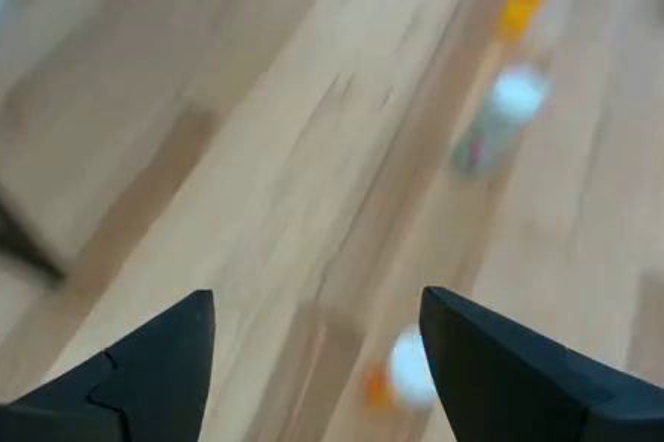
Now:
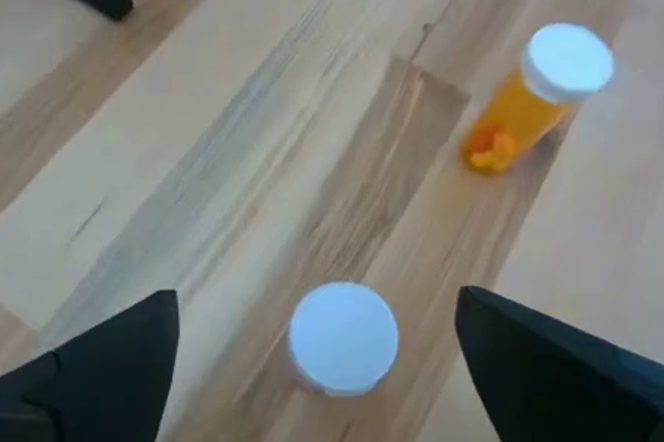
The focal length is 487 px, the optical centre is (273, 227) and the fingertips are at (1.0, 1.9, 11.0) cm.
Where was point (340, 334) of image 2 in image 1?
out of view
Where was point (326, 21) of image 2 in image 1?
[239, 270]
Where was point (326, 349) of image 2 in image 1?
out of view
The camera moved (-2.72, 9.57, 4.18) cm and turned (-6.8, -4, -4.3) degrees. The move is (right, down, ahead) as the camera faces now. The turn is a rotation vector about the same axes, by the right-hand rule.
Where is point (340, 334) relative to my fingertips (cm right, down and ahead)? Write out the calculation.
Same point in image 1: out of view, so can't triangulate
Estimated depth ≈ 13.7 cm
Right of the camera = (x - centre x) · depth / focal length = (340 - 273) · 13.7 / 487 = 1.9 cm
Down from the camera = (y - centre y) · depth / focal length = (334 - 227) · 13.7 / 487 = 3.0 cm
Offset = (right, down, depth) - fingertips = (1.9, 3.0, 13.7) - (1.0, 1.9, 11.0) = (0.9, 1.1, 2.7) cm
Would the fingertips close on that exact spot? no
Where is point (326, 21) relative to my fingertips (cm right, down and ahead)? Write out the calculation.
Same point in image 1: (239, 270)
Lens distortion: small
Corrected for the turn = (239, 270) rotated by (6.8, 4, 4.3) degrees = (272, 211)
Shift in y = 211 - 21 = 190 px
Pixels from centre = 211 - 227 = -16 px
Depth = (focal length · move down - pixels from centre · move ahead) / shift = (487 · 9.57 - (-16) · 4.18) / 190 = (4660.59 - (-66.88)) / 190 = 4727.47 / 190 = 24.9 cm
Right of the camera = (x - centre x) · depth / focal length = (326 - 273) · 24.9 / 487 = 2.7 cm
Down from the camera = (y - centre y) · depth / focal length = (21 - 227) · 24.9 / 487 = -10.5 cm
Offset = (right, down, depth) - fingertips = (2.7, -10.5, 24.9) - (1.0, 1.9, 11.0) = (1.7, -12.4, 13.9) cm
Would the fingertips close on that exact spot? no
